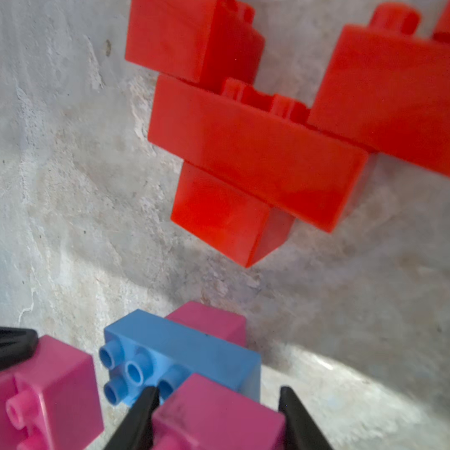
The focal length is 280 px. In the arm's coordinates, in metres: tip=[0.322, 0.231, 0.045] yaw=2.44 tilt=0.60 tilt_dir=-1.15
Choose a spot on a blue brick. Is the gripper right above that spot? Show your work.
Blue brick: at (152, 351)
Spot straight below the gripper: (226, 402)
Error right in the picture ≈ -0.029 m
Error up in the picture ≈ 0.010 m
Picture right, in the arm's axes = (cos(yaw), sin(yaw)) = (cos(2.44), sin(2.44)) = (-0.764, 0.645)
Picture up, in the arm's axes = (-sin(yaw), cos(yaw)) = (-0.645, -0.764)
Move = error right × picture right + error up × picture up = -0.029 × (-0.764, 0.645) + 0.010 × (-0.645, -0.764) = (0.016, -0.026) m
New position = tip + move = (0.322, 0.231) + (0.016, -0.026) = (0.338, 0.205) m
Distance to move = √(0.016² + (-0.026)²) = 0.031 m
Lined up (within 0.02 m)? 0.031 ≥ 0.02, so no
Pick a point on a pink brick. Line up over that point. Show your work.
Pink brick: at (208, 419)
Spot straight below the gripper: (226, 402)
Error right in the picture ≈ 0.004 m
Error up in the picture ≈ 0.009 m (measured in the arm's xy plane; from this camera angle, the point appears below the landing spot)
Picture right, in the arm's axes = (cos(yaw), sin(yaw)) = (cos(2.44), sin(2.44)) = (-0.764, 0.645)
Picture up, in the arm's axes = (-sin(yaw), cos(yaw)) = (-0.645, -0.764)
Move = error right × picture right + error up × picture up = 0.004 × (-0.764, 0.645) + 0.009 × (-0.645, -0.764) = (-0.009, -0.004) m
New position = tip + move = (0.322, 0.231) + (-0.009, -0.004) = (0.313, 0.227) m
Distance to move = √((-0.009)² + (-0.004)²) = 0.010 m
Lined up to begin with (within 0.02 m)? 0.010 < 0.02, so yes
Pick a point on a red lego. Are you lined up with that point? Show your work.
Red lego: at (413, 97)
Spot straight below the gripper: (226, 402)
Error right in the picture ≈ 0.042 m
Error up in the picture ≈ 0.083 m
Picture right, in the arm's axes = (cos(yaw), sin(yaw)) = (cos(2.44), sin(2.44)) = (-0.764, 0.645)
Picture up, in the arm's axes = (-sin(yaw), cos(yaw)) = (-0.645, -0.764)
Move = error right × picture right + error up × picture up = 0.042 × (-0.764, 0.645) + 0.083 × (-0.645, -0.764) = (-0.086, -0.036) m
New position = tip + move = (0.322, 0.231) + (-0.086, -0.036) = (0.236, 0.195) m
Distance to move = √((-0.086)² + (-0.036)²) = 0.093 m
Lined up (within 0.02 m)? 0.093 ≥ 0.02, so no
